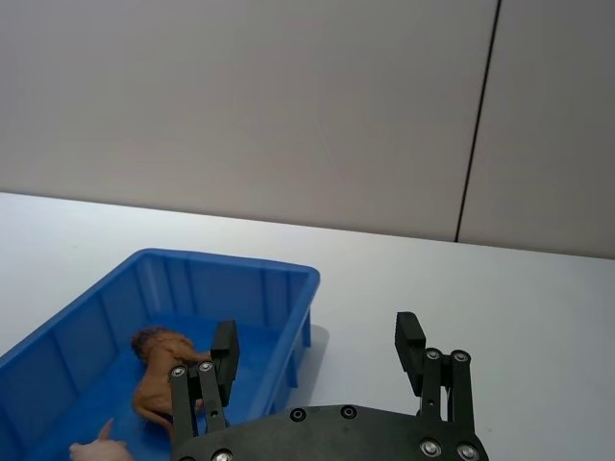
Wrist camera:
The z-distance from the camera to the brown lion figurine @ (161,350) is 29.2 cm.
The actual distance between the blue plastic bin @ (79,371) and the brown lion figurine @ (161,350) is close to 6.3 cm.
